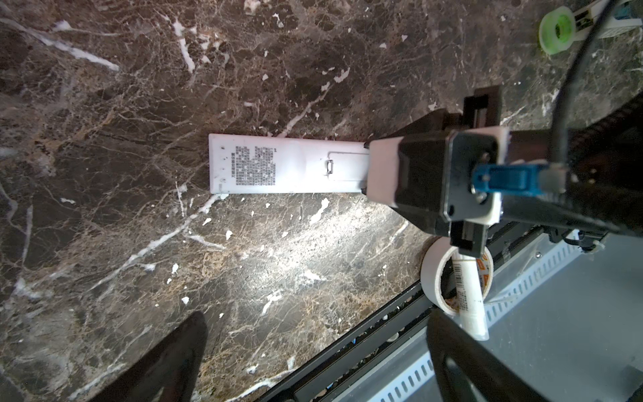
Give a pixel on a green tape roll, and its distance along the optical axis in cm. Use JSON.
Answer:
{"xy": [557, 27], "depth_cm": 30.3}

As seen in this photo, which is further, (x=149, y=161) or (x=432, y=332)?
(x=149, y=161)

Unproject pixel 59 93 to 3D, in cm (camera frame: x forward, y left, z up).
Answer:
(17.5, 19.9, 7.3)

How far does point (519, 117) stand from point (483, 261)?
190 millimetres

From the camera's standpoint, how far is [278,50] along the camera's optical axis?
0.709ft

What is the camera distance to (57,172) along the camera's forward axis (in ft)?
0.589

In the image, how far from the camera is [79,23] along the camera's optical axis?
0.174m

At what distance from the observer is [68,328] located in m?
0.191

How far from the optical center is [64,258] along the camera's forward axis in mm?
186

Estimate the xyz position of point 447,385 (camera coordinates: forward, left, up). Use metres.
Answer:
(0.083, -0.049, -0.066)

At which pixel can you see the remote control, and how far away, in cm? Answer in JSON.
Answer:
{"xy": [278, 168], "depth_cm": 20.9}

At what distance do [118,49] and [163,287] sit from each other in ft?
0.634

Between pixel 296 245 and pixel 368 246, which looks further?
pixel 368 246

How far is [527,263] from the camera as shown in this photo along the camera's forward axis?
0.335 meters

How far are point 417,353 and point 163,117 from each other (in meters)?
0.386

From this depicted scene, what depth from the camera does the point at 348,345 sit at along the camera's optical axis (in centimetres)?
27.4

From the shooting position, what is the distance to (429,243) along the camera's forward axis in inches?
11.31

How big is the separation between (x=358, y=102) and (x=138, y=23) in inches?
8.03

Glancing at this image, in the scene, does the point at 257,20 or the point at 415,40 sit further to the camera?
the point at 415,40
